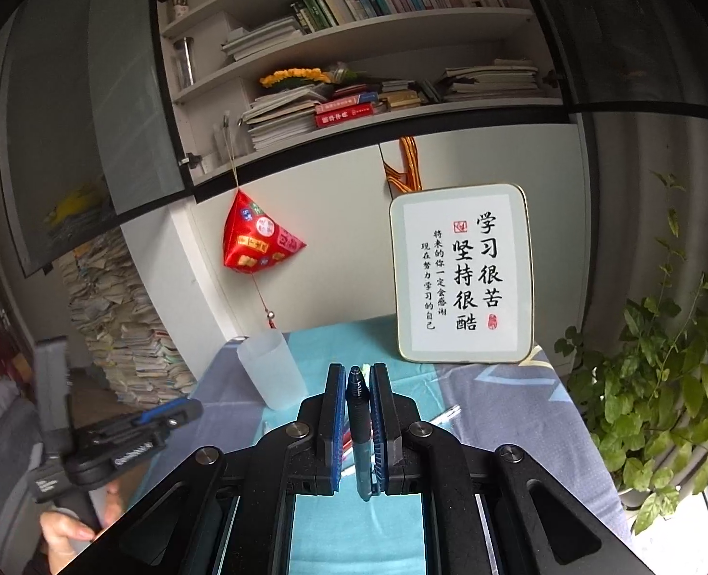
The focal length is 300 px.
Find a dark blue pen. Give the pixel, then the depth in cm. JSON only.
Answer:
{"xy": [360, 414], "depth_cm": 11.2}

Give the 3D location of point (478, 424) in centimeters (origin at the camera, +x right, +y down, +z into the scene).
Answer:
(14.1, 15.4, 28.8)

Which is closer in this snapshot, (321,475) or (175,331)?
(321,475)

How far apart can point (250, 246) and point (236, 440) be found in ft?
1.29

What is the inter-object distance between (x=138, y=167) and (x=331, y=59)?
0.63 meters

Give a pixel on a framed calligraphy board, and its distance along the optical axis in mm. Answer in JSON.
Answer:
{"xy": [464, 275], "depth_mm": 376}

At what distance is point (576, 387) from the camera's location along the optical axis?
46.9cm

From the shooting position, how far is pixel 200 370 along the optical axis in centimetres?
89.2

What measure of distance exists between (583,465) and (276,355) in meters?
0.38

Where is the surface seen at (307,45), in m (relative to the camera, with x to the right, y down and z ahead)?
(-0.117, -0.609, 0.554)

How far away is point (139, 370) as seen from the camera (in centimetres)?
110.2

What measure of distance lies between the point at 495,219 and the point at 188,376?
3.885 ft

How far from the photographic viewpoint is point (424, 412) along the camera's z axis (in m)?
0.33

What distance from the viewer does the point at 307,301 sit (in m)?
0.80

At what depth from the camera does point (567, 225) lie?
2.048 ft

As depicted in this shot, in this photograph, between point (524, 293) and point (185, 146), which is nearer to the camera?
point (524, 293)

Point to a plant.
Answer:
(657, 390)

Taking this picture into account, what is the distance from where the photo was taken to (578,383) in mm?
469

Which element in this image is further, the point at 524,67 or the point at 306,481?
the point at 524,67

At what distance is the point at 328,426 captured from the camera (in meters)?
0.08
